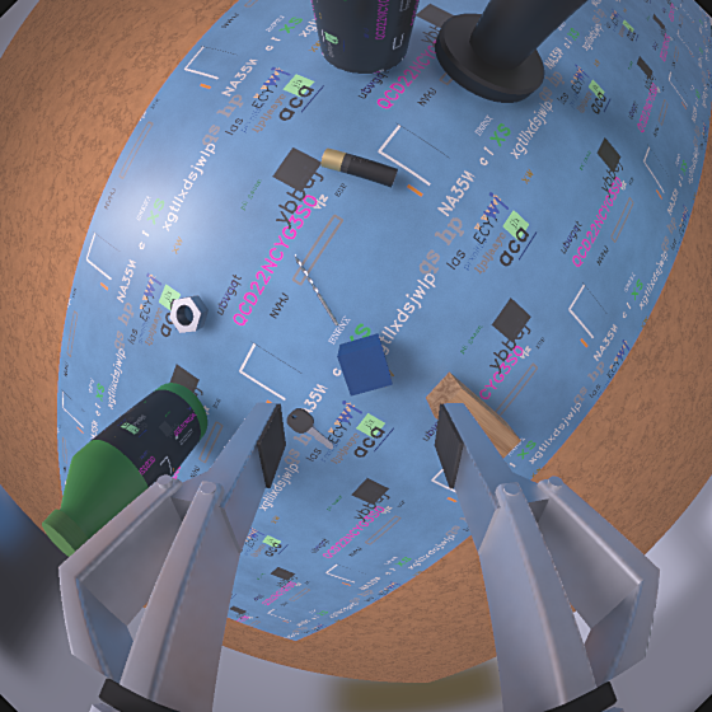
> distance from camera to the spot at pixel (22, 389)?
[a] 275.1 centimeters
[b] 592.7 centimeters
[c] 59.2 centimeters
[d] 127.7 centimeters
d
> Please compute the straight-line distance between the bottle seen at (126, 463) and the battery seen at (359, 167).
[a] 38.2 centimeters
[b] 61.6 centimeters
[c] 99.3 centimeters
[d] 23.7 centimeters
d
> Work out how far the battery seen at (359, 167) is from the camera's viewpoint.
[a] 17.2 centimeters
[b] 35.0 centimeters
a
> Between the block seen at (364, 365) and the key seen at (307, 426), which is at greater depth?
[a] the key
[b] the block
a
